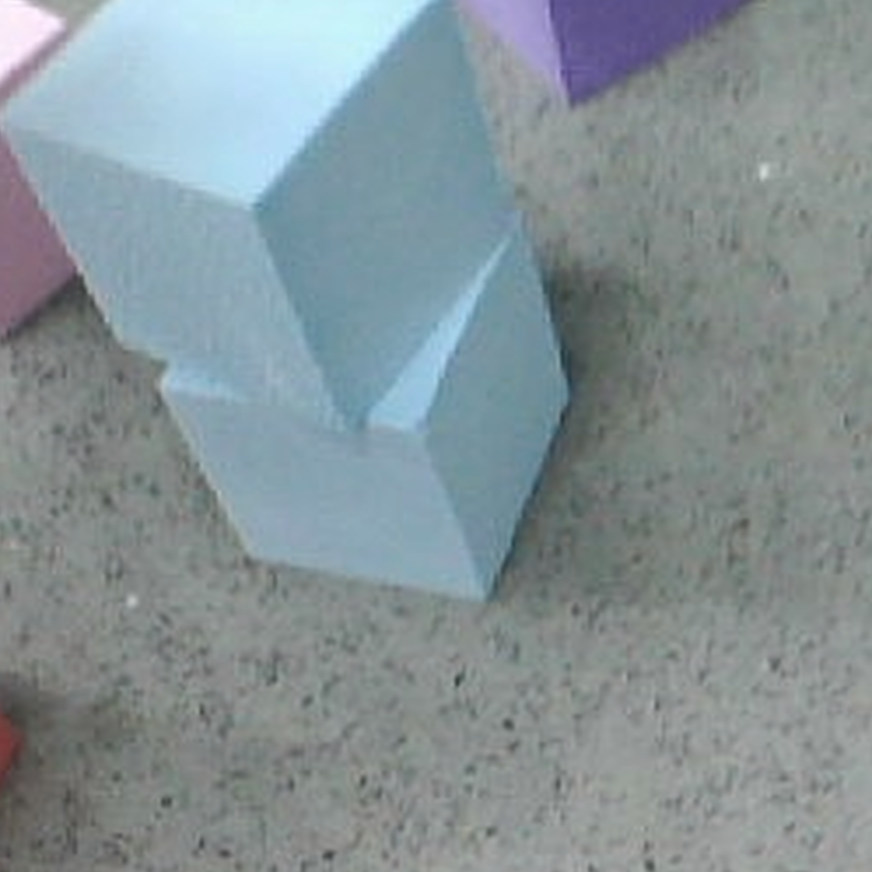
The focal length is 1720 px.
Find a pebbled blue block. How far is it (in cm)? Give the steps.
Location: (404, 499)
Opposite edges: (233, 519), (565, 387)
Size in pixels = √((565 − 233)² + (519 − 387)²) = 357 px
Real size ≈ 8.0 cm
Distance from the camera = focal length × real size / size in pixels = 1720 × 8.0 / 357 = 38.5 cm
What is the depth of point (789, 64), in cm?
46.0
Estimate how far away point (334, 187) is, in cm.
30.0
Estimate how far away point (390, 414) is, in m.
0.332
